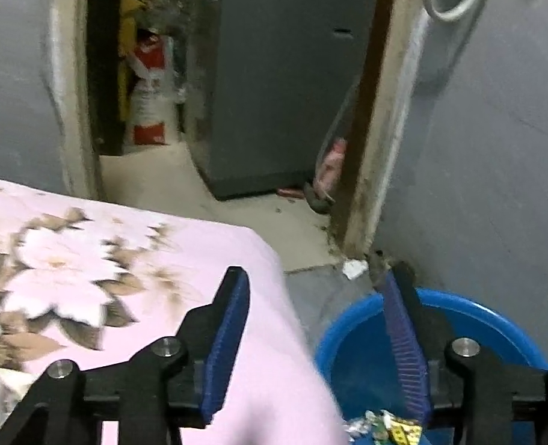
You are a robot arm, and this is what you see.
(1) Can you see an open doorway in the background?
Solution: Yes, there is an open doorway beyond the table.
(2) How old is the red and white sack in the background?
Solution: I can't tell the sack's age from this photo.
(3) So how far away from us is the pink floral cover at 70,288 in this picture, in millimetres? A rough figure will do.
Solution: 254 millimeters or so.
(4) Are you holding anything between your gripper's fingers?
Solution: No, nothing is gripped.
